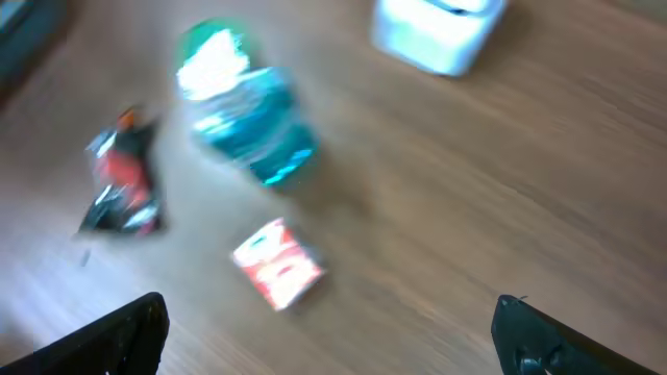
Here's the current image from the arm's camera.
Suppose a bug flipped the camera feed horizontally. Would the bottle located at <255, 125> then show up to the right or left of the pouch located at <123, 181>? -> Left
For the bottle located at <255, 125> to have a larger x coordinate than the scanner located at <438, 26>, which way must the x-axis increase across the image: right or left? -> Left
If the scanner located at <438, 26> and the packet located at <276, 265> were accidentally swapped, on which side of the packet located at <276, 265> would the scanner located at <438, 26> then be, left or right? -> Left
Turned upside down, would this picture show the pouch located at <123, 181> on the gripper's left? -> No
